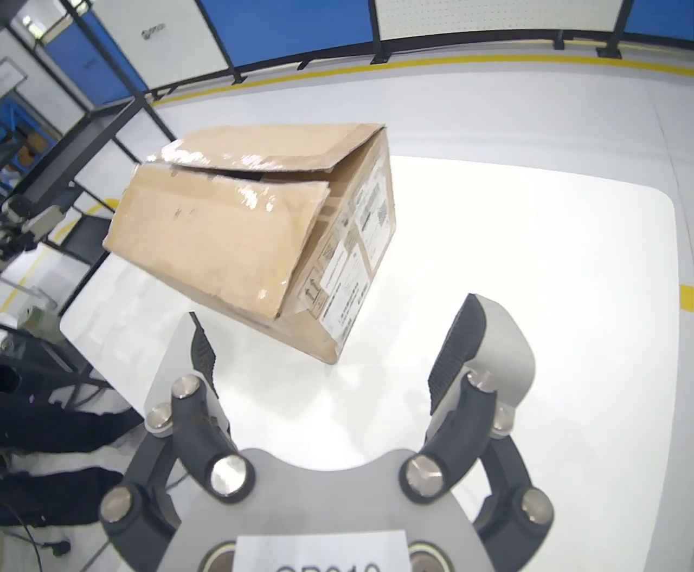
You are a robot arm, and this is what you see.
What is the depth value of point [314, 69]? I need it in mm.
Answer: 2192 mm
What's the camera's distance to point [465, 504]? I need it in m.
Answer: 0.24 m
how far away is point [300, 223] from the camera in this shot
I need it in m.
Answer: 0.21 m
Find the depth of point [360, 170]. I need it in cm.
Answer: 25 cm
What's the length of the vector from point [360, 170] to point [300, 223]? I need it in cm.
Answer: 9 cm
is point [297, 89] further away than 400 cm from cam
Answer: no
